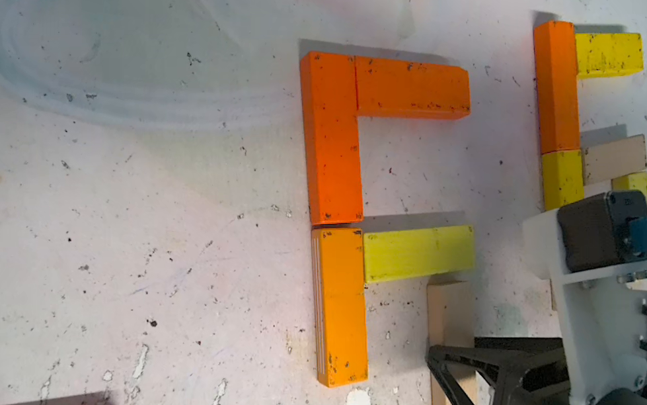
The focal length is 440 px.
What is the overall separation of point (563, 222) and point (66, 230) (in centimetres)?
22.8

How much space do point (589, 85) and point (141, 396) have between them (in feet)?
1.322

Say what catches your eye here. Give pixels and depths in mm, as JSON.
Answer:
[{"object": "amber block", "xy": [342, 326], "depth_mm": 253}, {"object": "orange block", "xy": [329, 139], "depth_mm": 258}]

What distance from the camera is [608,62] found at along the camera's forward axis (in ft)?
1.240

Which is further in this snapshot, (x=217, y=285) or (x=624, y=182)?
(x=624, y=182)

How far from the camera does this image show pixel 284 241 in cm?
25.6

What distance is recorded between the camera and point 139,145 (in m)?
0.226

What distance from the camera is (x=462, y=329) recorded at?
297mm

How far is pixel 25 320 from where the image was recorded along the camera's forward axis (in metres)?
0.196

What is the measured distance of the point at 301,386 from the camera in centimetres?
25.3

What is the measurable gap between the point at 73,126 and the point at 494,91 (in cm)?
27.4

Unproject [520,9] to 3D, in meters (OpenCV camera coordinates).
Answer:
(0.147, -0.131, 0.356)

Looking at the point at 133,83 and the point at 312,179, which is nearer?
the point at 133,83

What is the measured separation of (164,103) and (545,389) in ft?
0.747

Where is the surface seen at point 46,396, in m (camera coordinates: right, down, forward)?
(-0.129, 0.084, 0.196)

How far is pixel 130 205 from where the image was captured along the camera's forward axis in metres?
0.221

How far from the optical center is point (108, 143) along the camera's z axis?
22.0cm

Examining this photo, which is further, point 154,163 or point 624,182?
point 624,182
